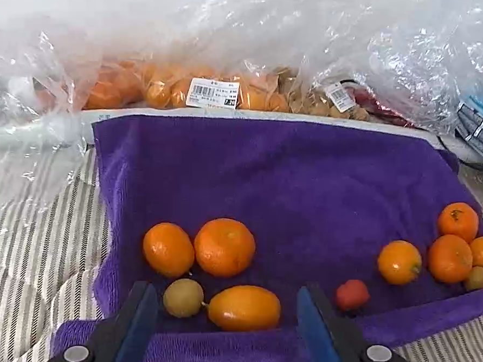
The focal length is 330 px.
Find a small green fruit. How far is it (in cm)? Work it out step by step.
Pixel: (183, 298)
Opposite edges: (183, 278), (183, 318)
Apparent span = 318 - 278 = 40 px
True span ≈ 2.4 cm
Depth = focal length * true span / apparent span = 330 * 2.4 / 40 = 19.8 cm
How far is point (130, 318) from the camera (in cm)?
9.1
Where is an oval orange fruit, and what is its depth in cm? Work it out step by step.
Pixel: (245, 307)
Opposite edges: (207, 308), (281, 308)
Apparent span = 281 - 207 = 74 px
True span ≈ 4.3 cm
Depth = focal length * true span / apparent span = 330 * 4.3 / 74 = 19.2 cm
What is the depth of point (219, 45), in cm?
37.5
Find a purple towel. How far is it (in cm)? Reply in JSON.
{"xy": [287, 175], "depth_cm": 30.4}
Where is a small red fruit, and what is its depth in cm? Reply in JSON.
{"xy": [352, 295], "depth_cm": 20.6}
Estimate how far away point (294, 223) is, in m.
0.266
